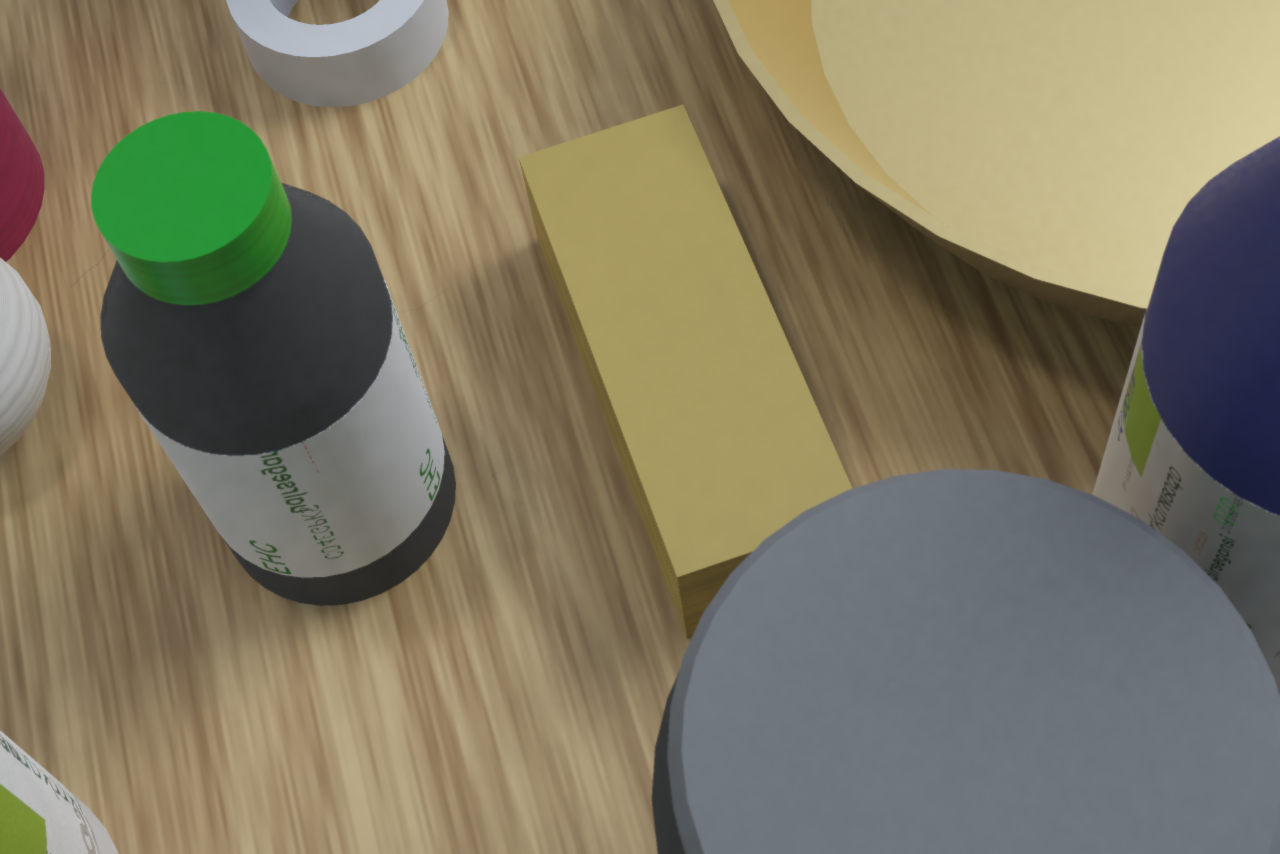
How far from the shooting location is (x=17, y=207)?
44.1cm

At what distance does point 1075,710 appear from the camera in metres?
0.24

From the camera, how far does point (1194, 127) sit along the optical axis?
1.409 ft

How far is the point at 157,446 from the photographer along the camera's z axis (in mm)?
417

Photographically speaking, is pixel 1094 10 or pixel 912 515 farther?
pixel 1094 10

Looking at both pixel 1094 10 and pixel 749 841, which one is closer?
pixel 749 841

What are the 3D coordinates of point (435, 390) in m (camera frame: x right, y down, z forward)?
(-0.046, -0.008, 0.418)

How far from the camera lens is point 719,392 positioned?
375 millimetres

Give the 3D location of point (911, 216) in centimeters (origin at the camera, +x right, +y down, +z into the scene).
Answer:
(5.4, -4.2, 37.5)

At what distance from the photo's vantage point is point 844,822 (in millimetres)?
239

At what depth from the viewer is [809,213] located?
432 mm

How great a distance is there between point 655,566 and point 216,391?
0.362 feet

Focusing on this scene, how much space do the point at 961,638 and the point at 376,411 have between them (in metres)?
0.14

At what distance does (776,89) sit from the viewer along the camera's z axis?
39.3 centimetres

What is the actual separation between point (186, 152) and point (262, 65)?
0.15 m

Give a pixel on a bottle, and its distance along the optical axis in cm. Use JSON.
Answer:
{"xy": [269, 362], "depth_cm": 32.0}

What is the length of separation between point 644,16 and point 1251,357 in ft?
0.79
